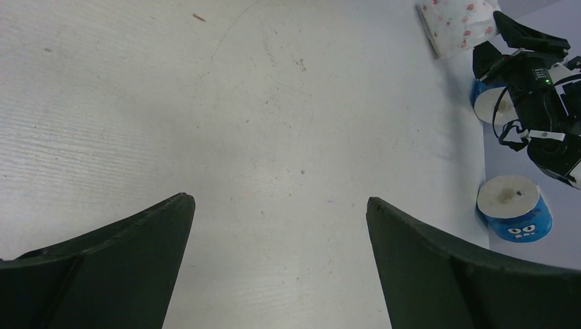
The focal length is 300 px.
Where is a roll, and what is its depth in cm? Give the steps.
Position in the image: (513, 208)
Edge pixels: (498, 177), (530, 241)
Apparent size = √((530 − 498)² + (241 − 177)²) = 72 px
Physical size ≈ 14.2 cm
Distance from the camera = focal length × physical size / apparent size = 300 × 14.2 / 72 = 59.2 cm
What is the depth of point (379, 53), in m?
0.458
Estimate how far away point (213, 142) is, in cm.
27.0
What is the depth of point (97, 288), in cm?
7.6
